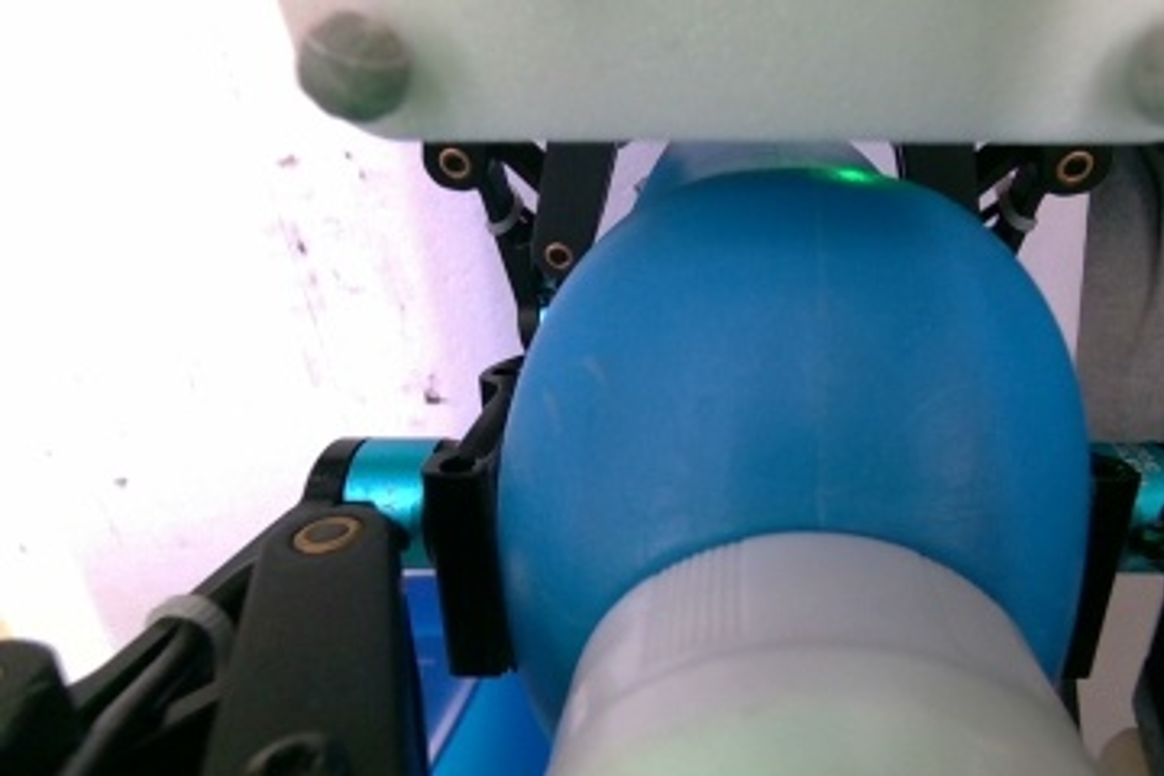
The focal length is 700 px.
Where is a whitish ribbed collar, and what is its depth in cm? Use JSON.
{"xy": [809, 648], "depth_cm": 5.0}
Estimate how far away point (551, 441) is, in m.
0.071
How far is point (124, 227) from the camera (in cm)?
27.1
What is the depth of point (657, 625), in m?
0.057
